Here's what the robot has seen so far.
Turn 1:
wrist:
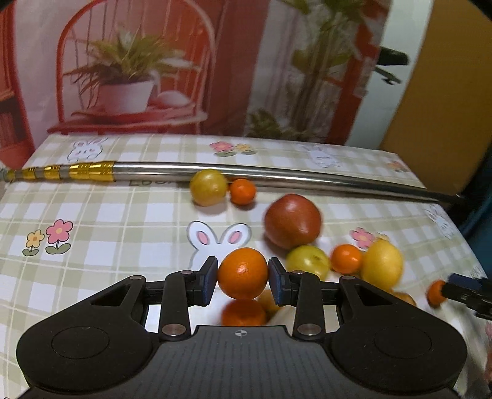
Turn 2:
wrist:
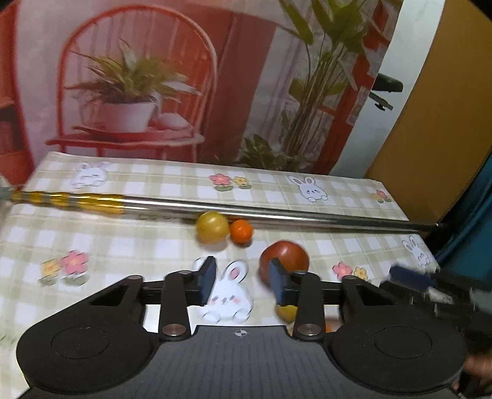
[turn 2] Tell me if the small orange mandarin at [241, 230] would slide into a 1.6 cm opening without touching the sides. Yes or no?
no
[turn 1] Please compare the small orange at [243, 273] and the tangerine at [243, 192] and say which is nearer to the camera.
I'd say the small orange.
